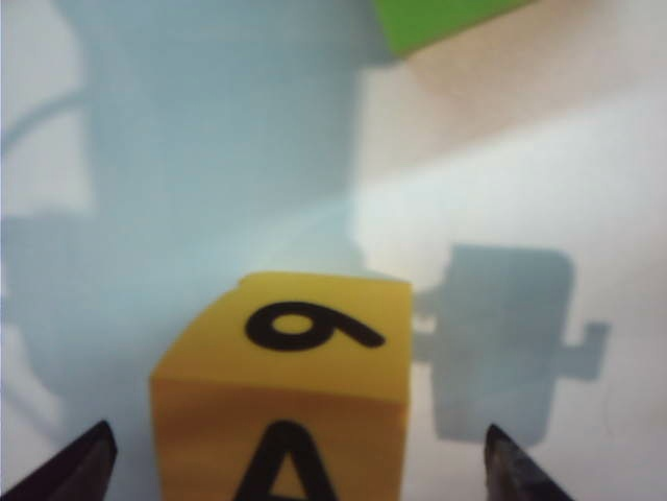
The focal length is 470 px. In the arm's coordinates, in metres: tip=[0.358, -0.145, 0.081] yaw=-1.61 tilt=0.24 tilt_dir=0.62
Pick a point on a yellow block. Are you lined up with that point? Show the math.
Yellow block: pixel (282, 387)
Where the gripper would land: (296, 441)
Gap right in the image ≈ -0.001 m
Gap up in the image ≈ 0.016 m
Image right, in the arm's axes = (cos(yaw), sin(yaw)) = (cos(-1.61), sin(-1.61)) = (-0.039, -0.999)
Image up, in the arm's axes = (-sin(yaw), cos(yaw)) = (0.999, -0.039)
Move = gap right · image right + gap up · image up = -0.001 · (-0.039, -0.999) + 0.016 · (0.999, -0.039) = (0.016, 0.000) m
Target = tip + move = (0.358, -0.145) + (0.016, 0.000) = (0.374, -0.145) m
Distance to move = √(0.016² + 0.000²) = 0.016 m
Lined up (within 0.02 m)? 0.016 < 0.02, so yes
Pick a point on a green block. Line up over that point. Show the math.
Green block: pixel (438, 21)
Where the gripper would land: (296, 441)
Gap right in the image ≈ 0.021 m
Gap up in the image ≈ 0.075 m
Image right, in the arm's axes = (cos(yaw), sin(yaw)) = (cos(-1.61), sin(-1.61)) = (-0.039, -0.999)
Image up, in the arm's axes = (-sin(yaw), cos(yaw)) = (0.999, -0.039)
Move = gap right · image right + gap up · image up = 0.021 · (-0.039, -0.999) + 0.075 · (0.999, -0.039) = (0.074, -0.024) m
Target = tip + move = (0.358, -0.145) + (0.074, -0.024) = (0.432, -0.169) m
Distance to move = √(0.074² + (-0.024)²) = 0.078 m
Lined up before the move (within 0.02 m)? 0.078 ≥ 0.02, so no
